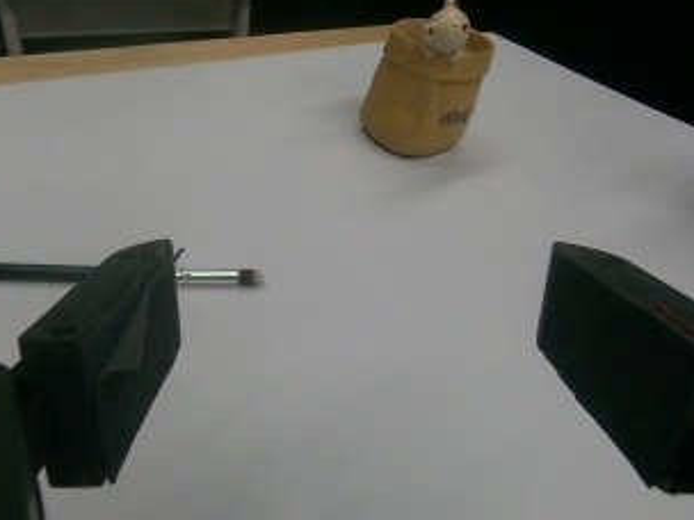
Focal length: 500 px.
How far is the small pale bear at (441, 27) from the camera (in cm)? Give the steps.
True size ~ 2.8 cm
Opposite edges: (425, 23), (470, 34)
Size in the image = sqrt((470 - 425)**2 + (34 - 23)**2) = 46 px
Distance = focal length * true size / size in the image = 500 * 2.8 / 46 = 30.4 cm
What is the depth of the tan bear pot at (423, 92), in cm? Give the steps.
True size ~ 7.4 cm
Opposite edges: (376, 72), (473, 105)
Size in the image = sqrt((473 - 376)**2 + (105 - 72)**2) = 102 px
Distance = focal length * true size / size in the image = 500 * 7.4 / 102 = 36.3 cm
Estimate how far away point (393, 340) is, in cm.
23.3
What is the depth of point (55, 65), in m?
0.44
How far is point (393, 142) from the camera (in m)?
0.36
